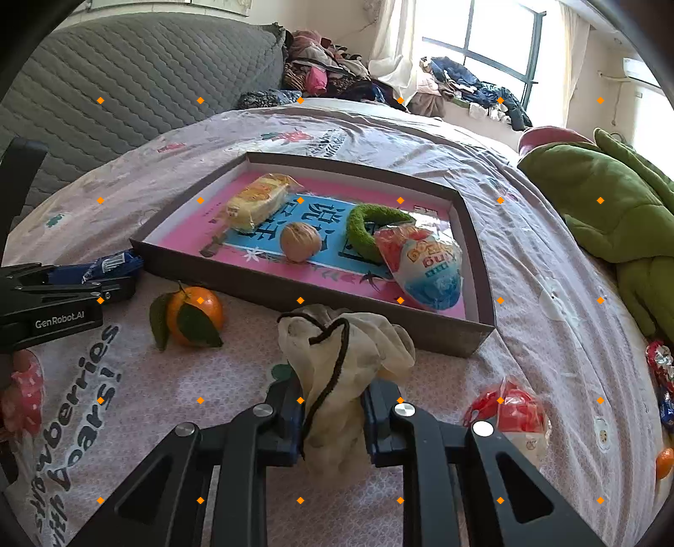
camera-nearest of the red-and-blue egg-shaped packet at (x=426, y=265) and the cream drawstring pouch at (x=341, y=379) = cream drawstring pouch
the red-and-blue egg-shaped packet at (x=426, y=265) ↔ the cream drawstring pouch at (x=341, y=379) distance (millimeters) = 99
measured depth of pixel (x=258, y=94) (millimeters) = 930
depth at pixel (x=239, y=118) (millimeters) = 595
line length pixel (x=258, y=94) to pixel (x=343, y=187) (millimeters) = 1104
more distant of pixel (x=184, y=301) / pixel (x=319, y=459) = pixel (x=184, y=301)
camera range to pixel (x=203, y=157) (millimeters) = 365
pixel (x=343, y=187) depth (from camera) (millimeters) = 309
